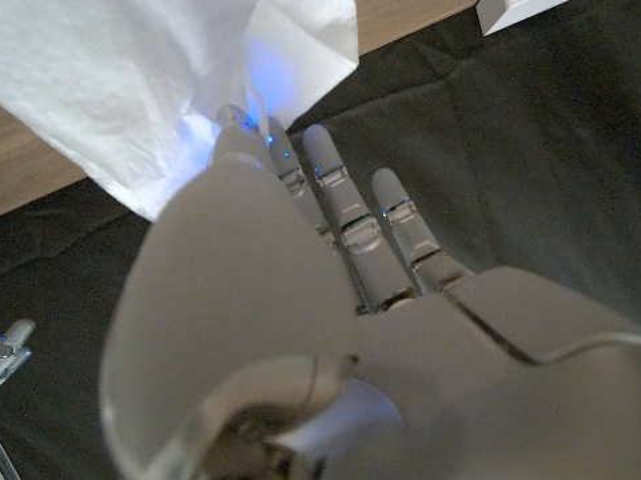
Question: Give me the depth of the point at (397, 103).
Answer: about 475 mm

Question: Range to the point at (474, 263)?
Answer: about 490 mm

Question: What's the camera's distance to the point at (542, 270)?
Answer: about 480 mm

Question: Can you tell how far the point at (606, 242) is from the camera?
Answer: about 466 mm

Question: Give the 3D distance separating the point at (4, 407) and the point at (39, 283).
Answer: about 316 mm

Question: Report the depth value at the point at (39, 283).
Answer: about 577 mm

